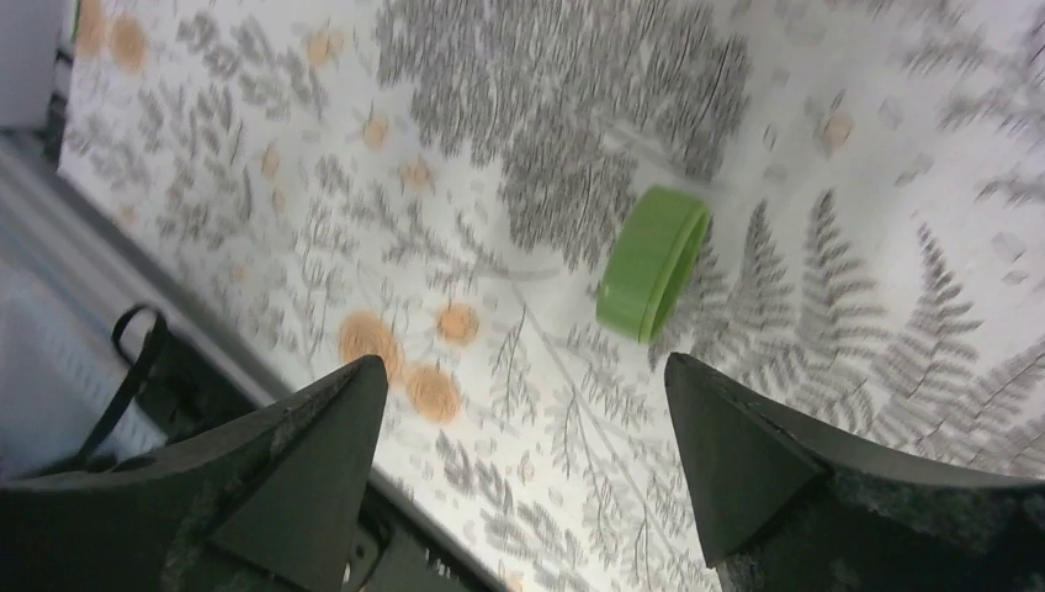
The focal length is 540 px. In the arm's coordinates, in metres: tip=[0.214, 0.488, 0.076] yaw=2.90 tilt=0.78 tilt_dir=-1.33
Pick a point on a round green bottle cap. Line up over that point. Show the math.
Round green bottle cap: pixel (654, 253)
Going straight down, the gripper lands at: (600, 316)
Error right in the image ≈ 0.027 m
Error up in the image ≈ 0.029 m
Image right, in the arm's axes = (cos(yaw), sin(yaw)) = (cos(2.90), sin(2.90)) = (-0.971, 0.239)
Image up, in the arm's axes = (-sin(yaw), cos(yaw)) = (-0.239, -0.971)
Move = error right × image right + error up × image up = 0.027 × (-0.971, 0.239) + 0.029 × (-0.239, -0.971) = (-0.033, -0.022) m
Target = tip + move = (0.214, 0.488) + (-0.033, -0.022) = (0.181, 0.466) m
Length of the move = √((-0.033)² + (-0.022)²) = 0.040 m
Lined up before moving (within 0.02 m)? 0.040 ≥ 0.02, so no
